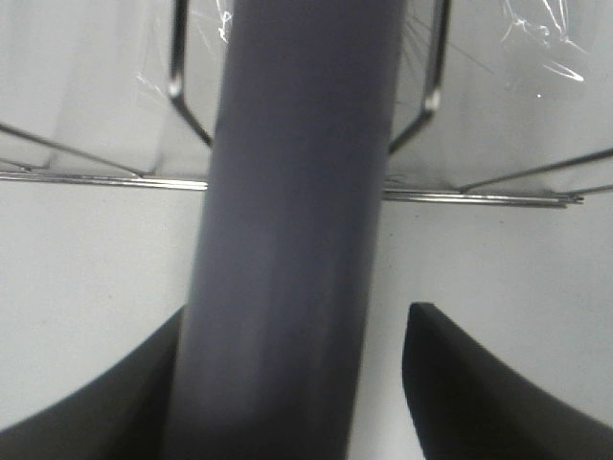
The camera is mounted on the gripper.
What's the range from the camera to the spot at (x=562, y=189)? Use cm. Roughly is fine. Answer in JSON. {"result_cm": 17}
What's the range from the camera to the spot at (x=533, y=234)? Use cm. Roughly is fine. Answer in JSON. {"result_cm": 17}
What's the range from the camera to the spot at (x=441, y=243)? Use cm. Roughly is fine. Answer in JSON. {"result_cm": 17}
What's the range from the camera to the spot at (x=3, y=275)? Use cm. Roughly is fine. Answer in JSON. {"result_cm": 17}
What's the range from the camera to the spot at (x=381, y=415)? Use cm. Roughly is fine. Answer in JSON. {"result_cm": 17}
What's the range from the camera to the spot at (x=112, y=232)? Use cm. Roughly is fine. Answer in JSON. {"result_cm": 17}
